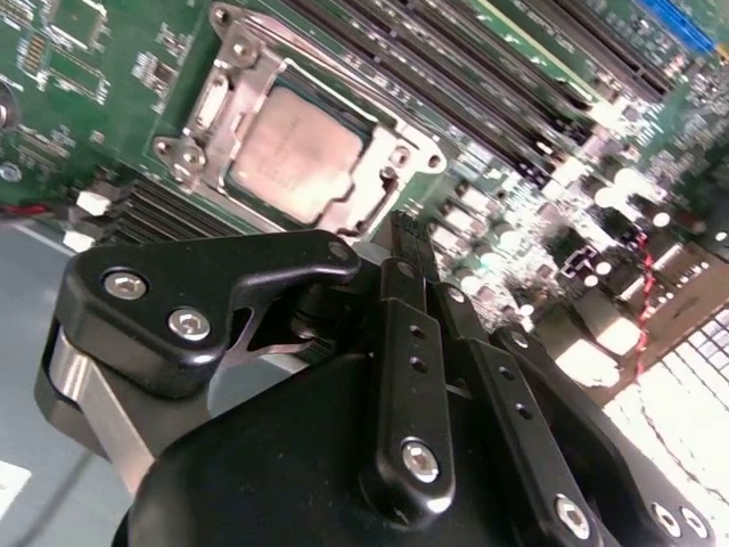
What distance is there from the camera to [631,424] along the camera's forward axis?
180 mm

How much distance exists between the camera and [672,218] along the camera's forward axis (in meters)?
0.190

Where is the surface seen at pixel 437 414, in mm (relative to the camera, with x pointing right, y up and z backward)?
(12, -24, -74)

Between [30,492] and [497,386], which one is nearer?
[497,386]

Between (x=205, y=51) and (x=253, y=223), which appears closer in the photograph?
(x=205, y=51)

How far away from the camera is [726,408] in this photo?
0.502 ft

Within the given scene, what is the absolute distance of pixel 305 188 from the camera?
18.1 cm

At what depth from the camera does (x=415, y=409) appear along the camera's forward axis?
7.2cm

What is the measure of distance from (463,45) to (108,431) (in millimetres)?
158

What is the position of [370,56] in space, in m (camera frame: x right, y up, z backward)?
(0.003, 0.078, -0.163)

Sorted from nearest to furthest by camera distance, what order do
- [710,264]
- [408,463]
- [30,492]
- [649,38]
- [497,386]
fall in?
[408,463], [497,386], [30,492], [649,38], [710,264]

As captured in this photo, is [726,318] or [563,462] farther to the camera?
[726,318]

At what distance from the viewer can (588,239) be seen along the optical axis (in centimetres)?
19.6

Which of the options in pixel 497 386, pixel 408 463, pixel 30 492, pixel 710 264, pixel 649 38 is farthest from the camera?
pixel 710 264

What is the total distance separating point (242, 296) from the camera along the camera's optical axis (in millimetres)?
90

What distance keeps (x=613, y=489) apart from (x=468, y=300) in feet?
0.188

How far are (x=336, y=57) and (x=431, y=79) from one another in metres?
0.036

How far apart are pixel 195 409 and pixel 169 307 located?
17mm

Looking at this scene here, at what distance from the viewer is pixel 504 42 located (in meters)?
0.159

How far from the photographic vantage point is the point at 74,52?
16.7 centimetres

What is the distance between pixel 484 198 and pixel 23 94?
0.187 metres

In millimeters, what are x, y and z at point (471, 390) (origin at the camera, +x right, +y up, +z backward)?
(22, -25, -93)

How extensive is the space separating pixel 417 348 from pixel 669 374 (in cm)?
14.3
